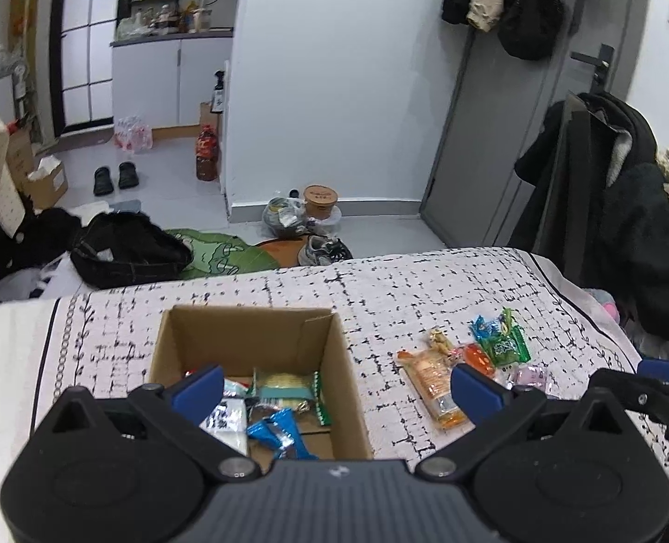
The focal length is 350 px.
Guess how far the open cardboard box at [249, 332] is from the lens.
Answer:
31.0cm
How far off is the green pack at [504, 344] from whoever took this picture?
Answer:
38.1cm
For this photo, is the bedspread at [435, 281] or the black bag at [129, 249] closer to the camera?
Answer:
the bedspread
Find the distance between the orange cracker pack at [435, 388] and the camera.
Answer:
34.1cm
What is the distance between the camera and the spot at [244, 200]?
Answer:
142.7cm
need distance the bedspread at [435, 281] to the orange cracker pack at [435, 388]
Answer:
20.3cm
